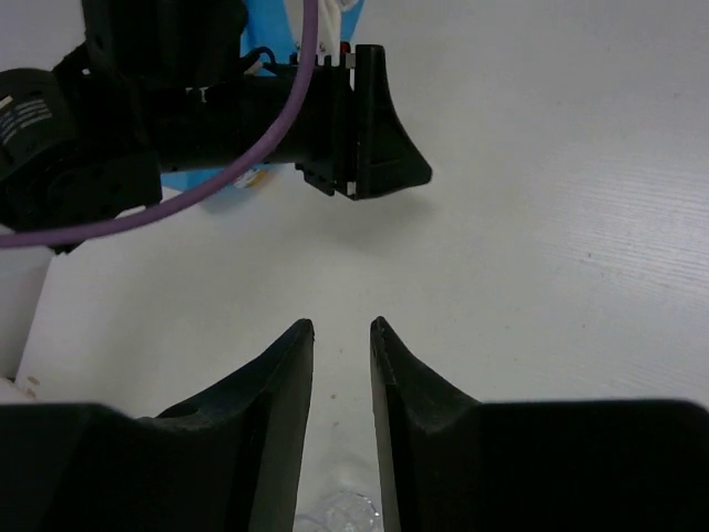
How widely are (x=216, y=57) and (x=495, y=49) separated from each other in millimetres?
299

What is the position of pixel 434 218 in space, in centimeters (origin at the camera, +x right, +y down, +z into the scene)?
(7.4, -4.7, 41.4)

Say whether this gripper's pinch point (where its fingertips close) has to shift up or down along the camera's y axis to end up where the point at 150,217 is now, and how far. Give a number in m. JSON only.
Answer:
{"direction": "up", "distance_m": 0.045}

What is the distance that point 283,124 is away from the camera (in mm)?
238

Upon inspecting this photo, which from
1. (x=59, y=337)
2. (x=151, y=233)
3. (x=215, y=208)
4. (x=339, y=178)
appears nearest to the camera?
(x=339, y=178)

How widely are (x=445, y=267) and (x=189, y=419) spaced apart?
1.166ft

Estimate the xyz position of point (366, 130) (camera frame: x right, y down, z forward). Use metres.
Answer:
(0.006, -0.087, 0.274)

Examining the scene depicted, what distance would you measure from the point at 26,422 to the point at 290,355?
7.5cm

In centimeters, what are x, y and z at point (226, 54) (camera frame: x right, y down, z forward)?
(-6.5, -10.7, 21.7)

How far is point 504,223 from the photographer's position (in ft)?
1.262

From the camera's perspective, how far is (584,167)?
36.3 cm

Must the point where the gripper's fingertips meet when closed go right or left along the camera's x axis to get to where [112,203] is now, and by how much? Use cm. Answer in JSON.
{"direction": "left", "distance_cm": 11.9}

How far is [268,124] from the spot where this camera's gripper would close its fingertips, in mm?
154

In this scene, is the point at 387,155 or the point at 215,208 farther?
the point at 215,208

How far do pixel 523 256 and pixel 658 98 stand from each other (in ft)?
0.535

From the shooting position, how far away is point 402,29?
1.495ft

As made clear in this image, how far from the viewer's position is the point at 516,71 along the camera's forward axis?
399 mm

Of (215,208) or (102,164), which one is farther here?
(215,208)

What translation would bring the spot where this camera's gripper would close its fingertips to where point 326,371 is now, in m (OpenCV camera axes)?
(-0.026, 0.085, 0.298)

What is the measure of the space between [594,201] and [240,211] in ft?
1.214

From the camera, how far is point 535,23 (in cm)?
39.7

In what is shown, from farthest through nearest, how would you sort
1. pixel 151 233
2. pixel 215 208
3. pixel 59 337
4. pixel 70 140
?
pixel 59 337 > pixel 151 233 > pixel 215 208 > pixel 70 140

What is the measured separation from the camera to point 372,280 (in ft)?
1.426

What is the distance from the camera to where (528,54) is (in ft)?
1.299

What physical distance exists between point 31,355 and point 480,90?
2.409ft

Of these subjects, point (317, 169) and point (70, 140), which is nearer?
point (70, 140)

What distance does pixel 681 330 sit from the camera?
12.70 inches
